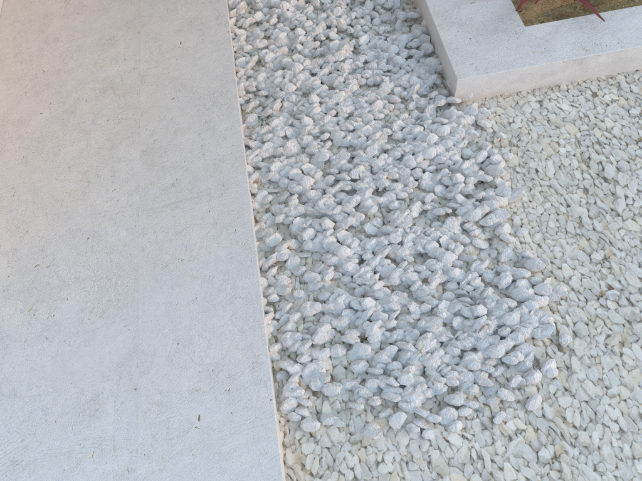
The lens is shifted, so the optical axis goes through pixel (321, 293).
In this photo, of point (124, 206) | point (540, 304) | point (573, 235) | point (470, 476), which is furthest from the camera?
point (124, 206)

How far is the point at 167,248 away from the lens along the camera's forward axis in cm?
189

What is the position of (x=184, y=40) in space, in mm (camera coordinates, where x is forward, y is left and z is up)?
(2415, 595, 1102)

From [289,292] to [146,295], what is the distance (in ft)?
1.53

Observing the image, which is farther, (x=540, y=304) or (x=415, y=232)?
(x=415, y=232)

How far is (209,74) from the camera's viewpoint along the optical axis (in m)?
2.29

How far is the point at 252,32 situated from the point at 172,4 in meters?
0.43

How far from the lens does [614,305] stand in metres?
1.70

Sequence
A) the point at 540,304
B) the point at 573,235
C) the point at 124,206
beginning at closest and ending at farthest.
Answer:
the point at 540,304 → the point at 573,235 → the point at 124,206

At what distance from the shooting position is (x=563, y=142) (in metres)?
2.02

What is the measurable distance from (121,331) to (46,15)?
178 centimetres

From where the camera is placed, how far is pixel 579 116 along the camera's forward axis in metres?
2.07

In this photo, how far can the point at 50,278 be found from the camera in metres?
1.87

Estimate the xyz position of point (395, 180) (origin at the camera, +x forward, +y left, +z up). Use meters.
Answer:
(2.01, -0.27, 0.41)

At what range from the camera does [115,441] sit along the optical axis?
5.19 feet

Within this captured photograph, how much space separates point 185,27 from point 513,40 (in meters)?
1.40

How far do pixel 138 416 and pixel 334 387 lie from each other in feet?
1.89

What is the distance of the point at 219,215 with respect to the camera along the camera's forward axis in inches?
76.3

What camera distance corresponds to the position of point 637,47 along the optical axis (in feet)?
6.76

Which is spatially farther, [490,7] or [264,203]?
[490,7]

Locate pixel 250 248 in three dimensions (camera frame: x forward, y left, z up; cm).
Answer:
(186, 24, 15)

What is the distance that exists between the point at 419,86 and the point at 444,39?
0.68ft

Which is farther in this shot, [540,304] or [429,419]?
[540,304]
